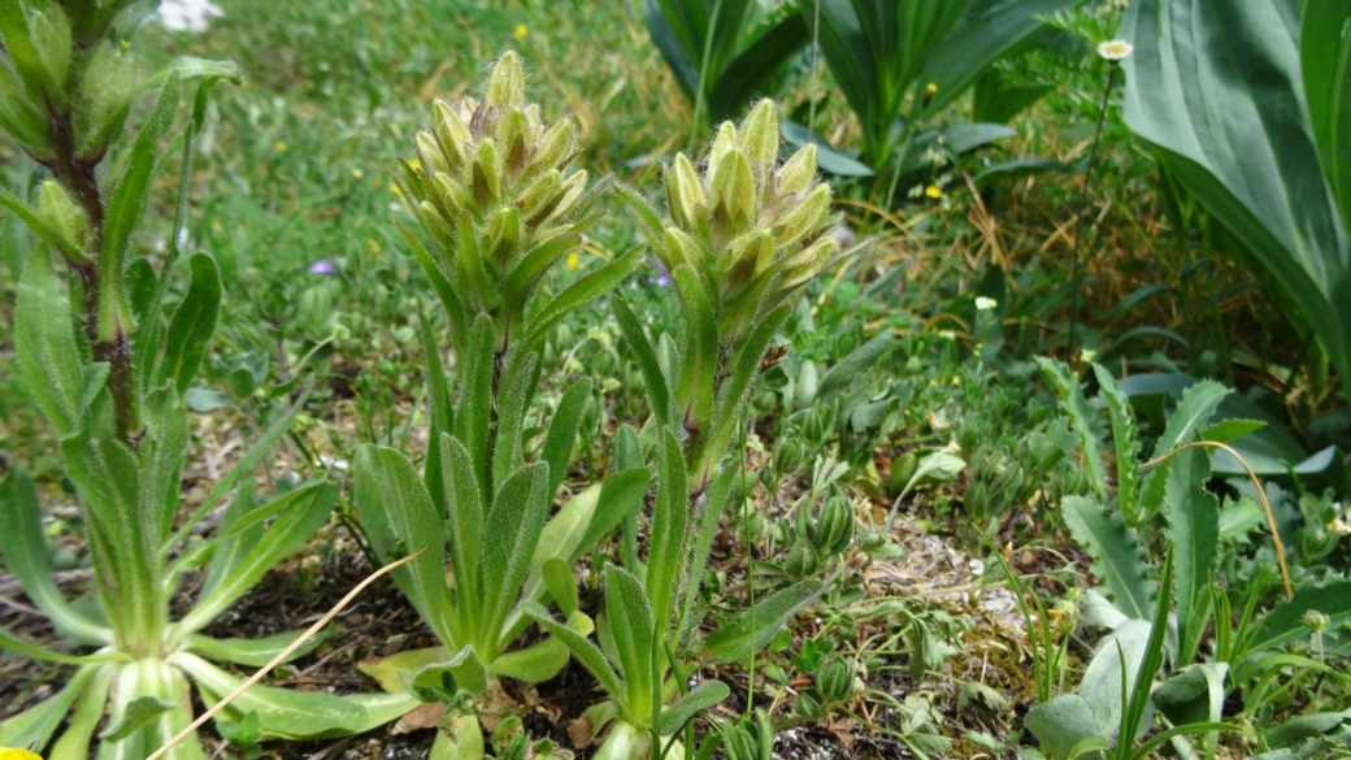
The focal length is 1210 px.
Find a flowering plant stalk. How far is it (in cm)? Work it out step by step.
Pixel: (478, 435)
Endpoints: (473, 755), (511, 57)
Size in pixels = sqrt((511 - 473)^2 + (755 - 57)^2) = 699 px
Real size ≈ 15.8 cm
Distance from the camera = focal length * real size / size in pixels = 1210 * 15.8 / 699 = 27.4 cm
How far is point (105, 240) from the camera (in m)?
0.27
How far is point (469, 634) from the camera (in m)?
0.29
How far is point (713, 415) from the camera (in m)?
0.25
